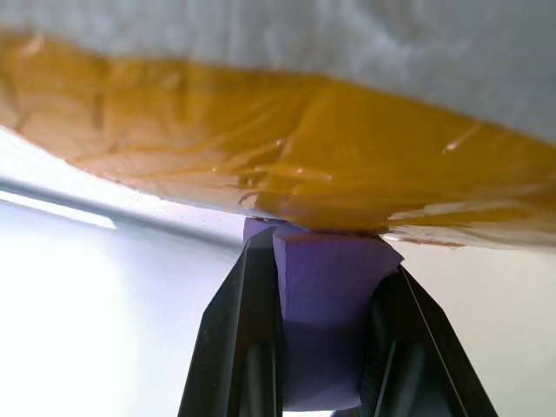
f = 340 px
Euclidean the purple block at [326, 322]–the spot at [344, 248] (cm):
1.5
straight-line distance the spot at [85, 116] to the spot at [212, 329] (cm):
4.4
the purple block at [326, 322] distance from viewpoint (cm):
6.8
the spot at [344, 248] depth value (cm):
6.6
